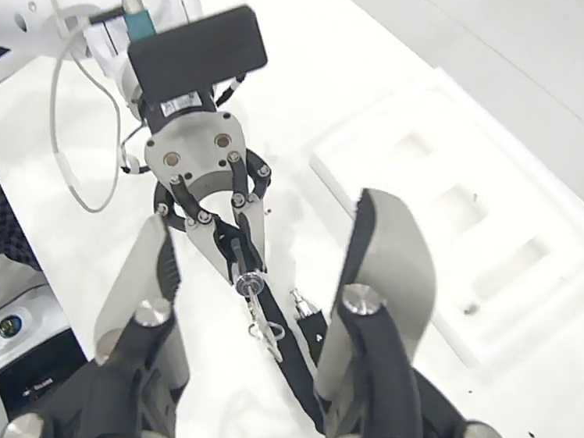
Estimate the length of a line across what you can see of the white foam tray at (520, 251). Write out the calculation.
Physical size ≈ 33.5 cm
Edge pixels: (383, 99), (560, 326)
Apparent size = √((560 − 383)² + (326 − 99)²) = 288 px
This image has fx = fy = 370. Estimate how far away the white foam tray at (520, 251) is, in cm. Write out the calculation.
Distance from the camera = focal length × physical size / apparent size = 370 × 33.5 / 288 = 43.0 cm
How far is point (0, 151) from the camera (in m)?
0.565
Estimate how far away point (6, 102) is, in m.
0.594
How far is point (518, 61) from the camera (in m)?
1.220
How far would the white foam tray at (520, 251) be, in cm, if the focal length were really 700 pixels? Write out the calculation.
Distance from the camera = focal length × physical size / apparent size = 700 × 33.5 / 288 = 81.4 cm
